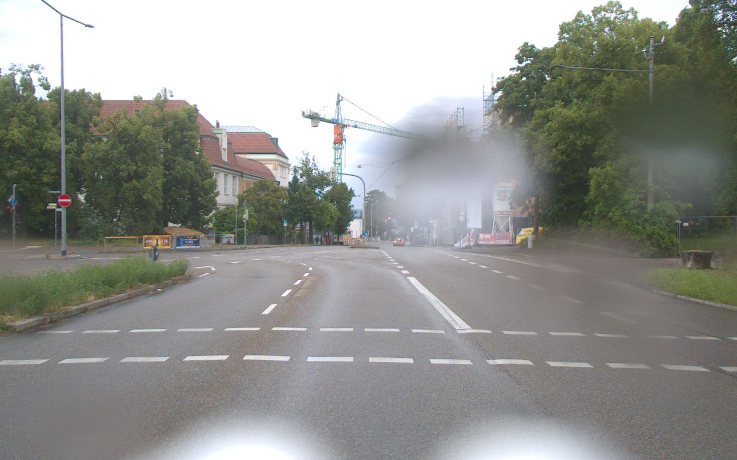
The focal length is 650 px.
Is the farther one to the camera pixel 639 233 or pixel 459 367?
pixel 639 233

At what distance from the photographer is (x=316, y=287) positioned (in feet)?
54.5

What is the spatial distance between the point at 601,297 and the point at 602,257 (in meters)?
18.9

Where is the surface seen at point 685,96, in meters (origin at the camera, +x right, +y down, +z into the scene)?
(18.26, -7.33, 37.08)

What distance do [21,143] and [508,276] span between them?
40.1m

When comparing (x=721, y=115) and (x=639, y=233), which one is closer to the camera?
(x=721, y=115)

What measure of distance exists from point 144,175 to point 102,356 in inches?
1815

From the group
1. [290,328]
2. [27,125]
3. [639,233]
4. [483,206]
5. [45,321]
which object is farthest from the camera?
[483,206]

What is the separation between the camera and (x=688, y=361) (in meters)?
7.82

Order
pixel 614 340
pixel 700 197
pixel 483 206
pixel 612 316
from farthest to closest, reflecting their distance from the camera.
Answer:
1. pixel 483 206
2. pixel 700 197
3. pixel 612 316
4. pixel 614 340

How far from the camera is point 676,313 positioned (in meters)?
12.6

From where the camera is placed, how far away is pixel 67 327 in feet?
33.7

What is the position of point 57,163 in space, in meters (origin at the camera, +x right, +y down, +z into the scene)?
(-23.88, -4.90, 50.26)

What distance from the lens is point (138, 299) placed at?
1457 cm

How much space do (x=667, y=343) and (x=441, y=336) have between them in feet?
10.3

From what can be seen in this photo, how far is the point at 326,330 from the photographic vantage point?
962 centimetres

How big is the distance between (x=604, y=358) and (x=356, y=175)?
46.9m

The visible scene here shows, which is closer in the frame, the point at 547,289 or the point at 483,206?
the point at 547,289

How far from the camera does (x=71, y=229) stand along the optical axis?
2341 inches

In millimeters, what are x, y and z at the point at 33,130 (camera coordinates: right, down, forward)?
(-25238, -7143, 49304)

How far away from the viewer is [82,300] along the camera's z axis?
41.1ft

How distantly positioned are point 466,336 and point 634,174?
28.3 meters

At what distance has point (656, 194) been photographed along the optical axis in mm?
35018
